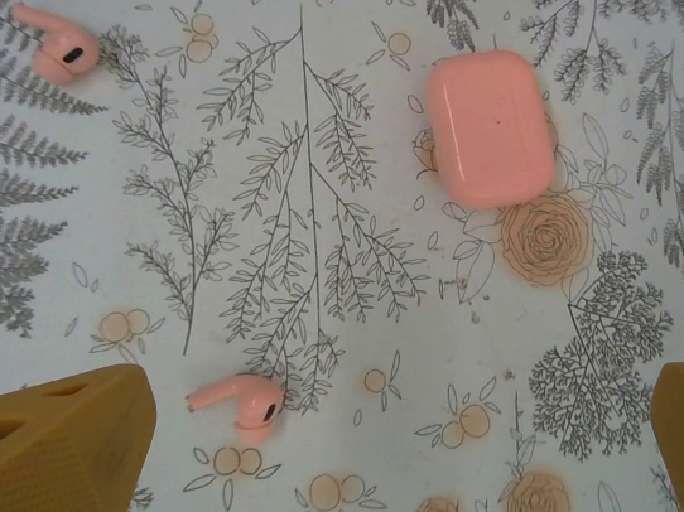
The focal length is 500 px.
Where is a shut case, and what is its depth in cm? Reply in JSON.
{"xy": [490, 128], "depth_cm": 18.3}
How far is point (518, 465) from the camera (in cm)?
19.3
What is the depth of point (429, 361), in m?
0.19
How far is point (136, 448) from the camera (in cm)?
8.9
